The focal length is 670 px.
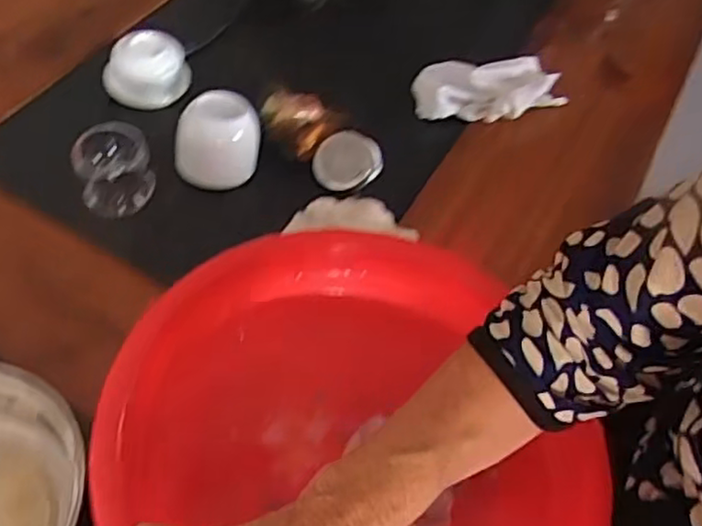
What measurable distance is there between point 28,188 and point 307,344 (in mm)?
334

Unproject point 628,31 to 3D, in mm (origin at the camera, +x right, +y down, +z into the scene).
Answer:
(356, -299, 885)

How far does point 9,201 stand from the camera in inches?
23.39

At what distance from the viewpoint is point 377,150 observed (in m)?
0.67

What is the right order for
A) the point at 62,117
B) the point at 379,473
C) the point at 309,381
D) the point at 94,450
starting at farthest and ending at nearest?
the point at 62,117
the point at 309,381
the point at 94,450
the point at 379,473

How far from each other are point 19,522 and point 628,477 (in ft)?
1.28

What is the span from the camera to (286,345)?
1.633ft

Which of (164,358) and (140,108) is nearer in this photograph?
(164,358)

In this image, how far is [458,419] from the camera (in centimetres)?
33.8

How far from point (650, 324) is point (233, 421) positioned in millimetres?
275

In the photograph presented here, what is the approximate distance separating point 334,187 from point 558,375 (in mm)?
356

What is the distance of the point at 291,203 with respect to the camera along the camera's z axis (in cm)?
65.7

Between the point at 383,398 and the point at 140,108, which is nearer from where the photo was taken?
the point at 383,398

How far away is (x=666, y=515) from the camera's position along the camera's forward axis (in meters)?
0.41

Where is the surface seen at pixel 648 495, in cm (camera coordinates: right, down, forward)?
(18.4, 14.4, 42.8)

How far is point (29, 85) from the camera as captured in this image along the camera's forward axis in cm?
69.8

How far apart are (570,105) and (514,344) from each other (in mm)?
505

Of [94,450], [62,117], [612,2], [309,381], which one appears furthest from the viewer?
[612,2]

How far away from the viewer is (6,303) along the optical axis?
53.2cm

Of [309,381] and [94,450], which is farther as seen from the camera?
[309,381]

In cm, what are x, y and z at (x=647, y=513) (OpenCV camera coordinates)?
(18.2, 15.5, 42.5)

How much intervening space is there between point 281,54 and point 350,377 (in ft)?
1.74

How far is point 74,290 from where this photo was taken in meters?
0.56
